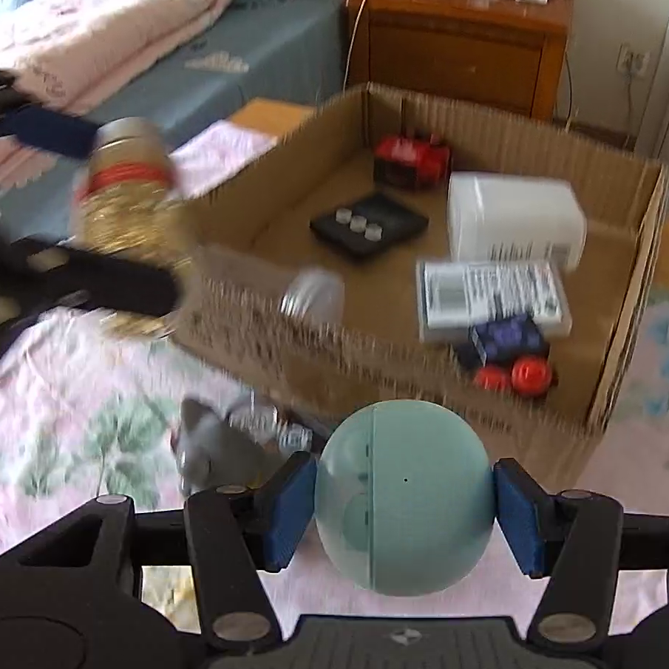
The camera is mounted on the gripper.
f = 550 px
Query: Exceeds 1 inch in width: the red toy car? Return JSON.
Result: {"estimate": true}
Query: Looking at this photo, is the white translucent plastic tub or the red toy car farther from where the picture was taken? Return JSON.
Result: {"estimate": "red toy car"}
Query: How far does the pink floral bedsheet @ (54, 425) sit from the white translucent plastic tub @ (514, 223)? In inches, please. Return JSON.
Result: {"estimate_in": 12.2}
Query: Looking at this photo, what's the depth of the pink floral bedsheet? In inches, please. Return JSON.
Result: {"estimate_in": 11.3}
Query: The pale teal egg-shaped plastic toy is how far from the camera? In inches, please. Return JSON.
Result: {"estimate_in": 5.1}
